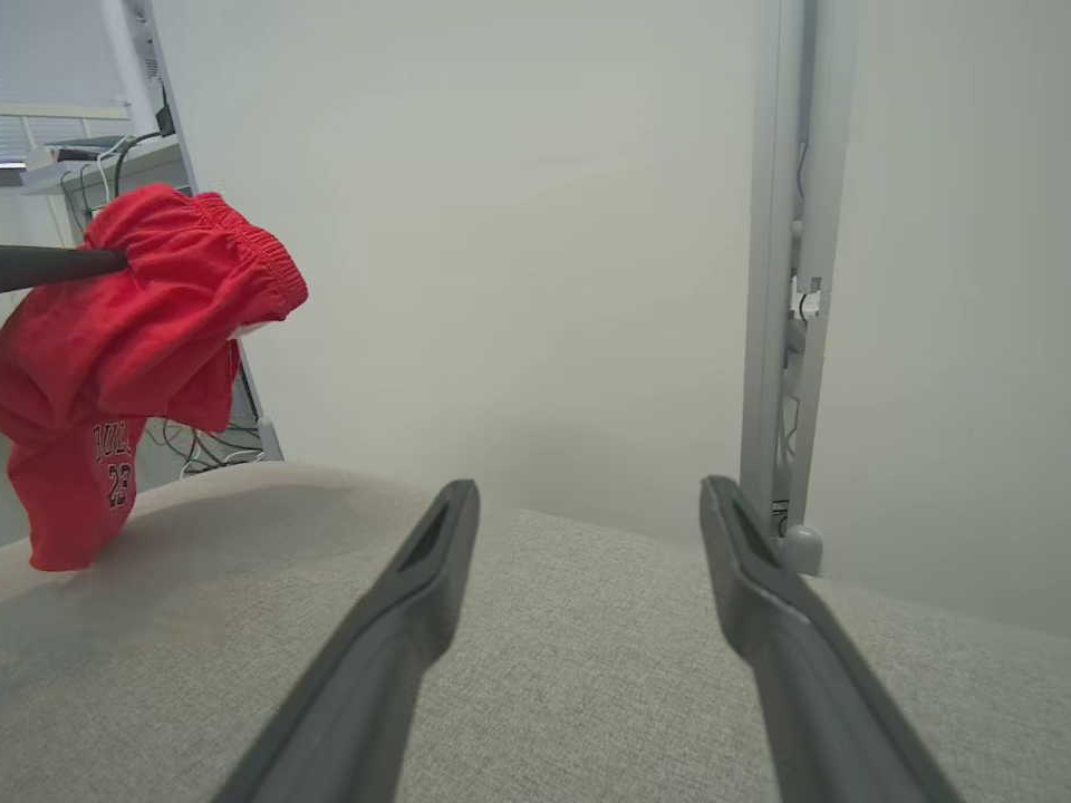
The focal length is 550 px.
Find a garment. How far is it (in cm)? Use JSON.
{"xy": [114, 352], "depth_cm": 29.1}
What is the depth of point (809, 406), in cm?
53.5
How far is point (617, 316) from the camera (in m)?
0.60
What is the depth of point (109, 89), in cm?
194.4
